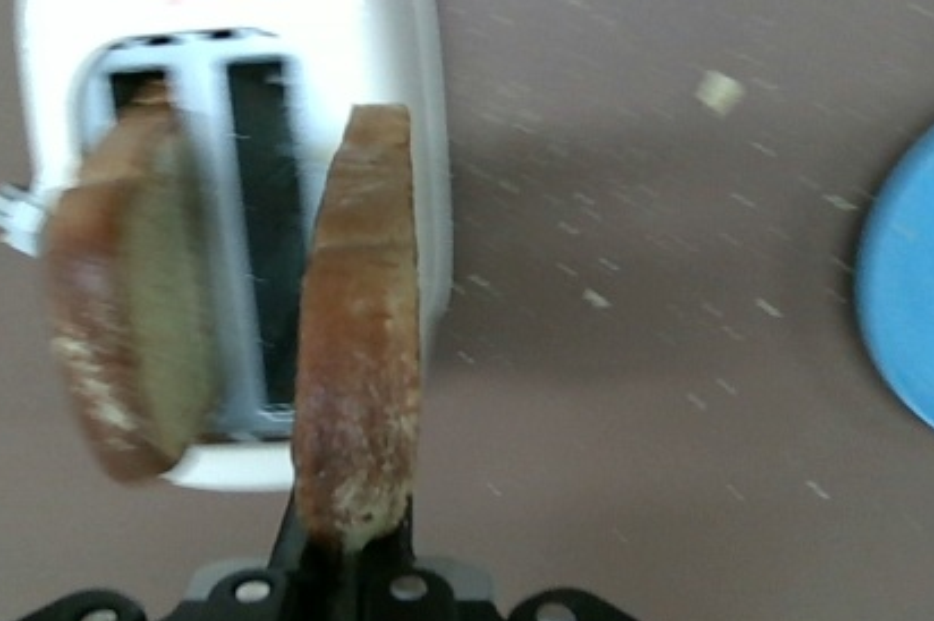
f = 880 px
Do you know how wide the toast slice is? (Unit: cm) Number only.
1.9

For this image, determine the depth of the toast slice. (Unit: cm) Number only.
13.9

